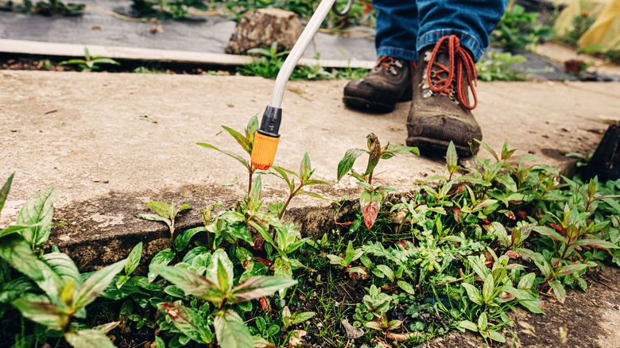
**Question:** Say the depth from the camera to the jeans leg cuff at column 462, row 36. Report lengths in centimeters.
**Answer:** Around 72.5 cm.

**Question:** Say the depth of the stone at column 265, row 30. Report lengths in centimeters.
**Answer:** Around 115.3 cm.

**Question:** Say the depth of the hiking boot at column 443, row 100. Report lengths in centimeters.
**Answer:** Around 71.5 cm.

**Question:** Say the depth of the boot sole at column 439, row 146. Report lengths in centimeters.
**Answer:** Around 66.5 cm.

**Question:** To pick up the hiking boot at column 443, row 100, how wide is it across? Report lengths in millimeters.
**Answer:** Around 106 mm.

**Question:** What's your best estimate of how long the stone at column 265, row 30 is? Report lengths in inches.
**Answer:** Around 7.7 in.

